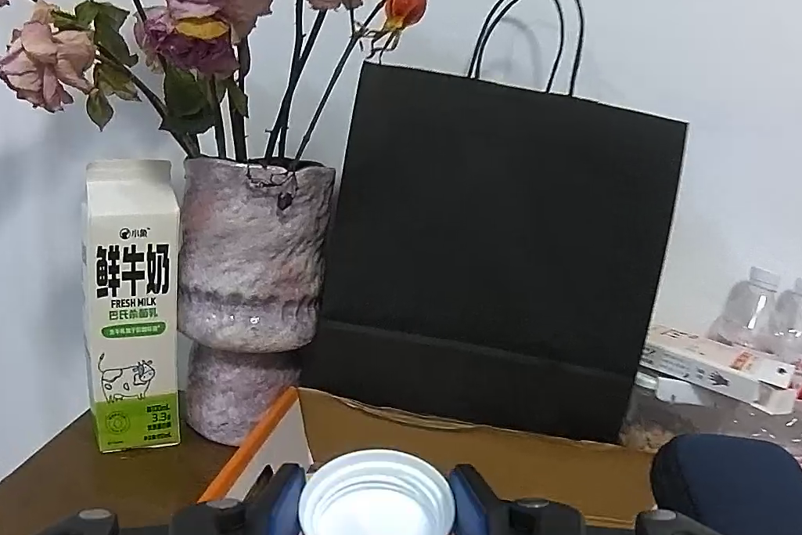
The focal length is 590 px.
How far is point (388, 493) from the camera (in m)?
0.132
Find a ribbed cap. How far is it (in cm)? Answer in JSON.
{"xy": [376, 510], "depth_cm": 13.0}
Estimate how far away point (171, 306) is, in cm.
43.5
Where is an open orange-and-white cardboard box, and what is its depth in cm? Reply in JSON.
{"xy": [257, 447], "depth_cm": 36.8}
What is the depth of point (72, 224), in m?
0.569
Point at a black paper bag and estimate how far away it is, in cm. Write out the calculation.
Location: (492, 251)
Edges: (458, 420), (529, 88)
Size in the image = sqrt((529 - 458)**2 + (420 - 88)**2) = 340 px
Actual size ~ 25.8 cm
Distance = focal length * actual size / size in the image = 590 * 25.8 / 340 = 44.8 cm
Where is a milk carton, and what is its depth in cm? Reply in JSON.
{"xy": [134, 306], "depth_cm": 41.8}
